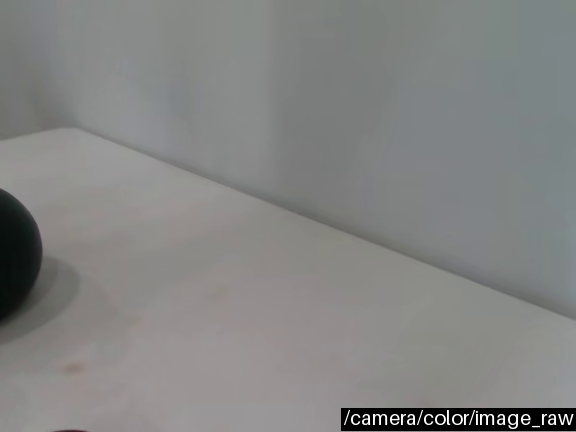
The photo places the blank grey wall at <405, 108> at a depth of 0.408 meters.
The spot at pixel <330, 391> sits 0.315 meters from the camera.
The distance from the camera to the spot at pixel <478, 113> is 0.372 meters.
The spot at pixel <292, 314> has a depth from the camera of 0.384 meters.
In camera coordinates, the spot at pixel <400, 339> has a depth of 0.356 meters.
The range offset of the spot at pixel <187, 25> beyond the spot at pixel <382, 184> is 0.085 meters.
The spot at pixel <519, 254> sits 0.394 meters from the camera.
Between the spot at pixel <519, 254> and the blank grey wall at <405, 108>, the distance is 0.134 meters.
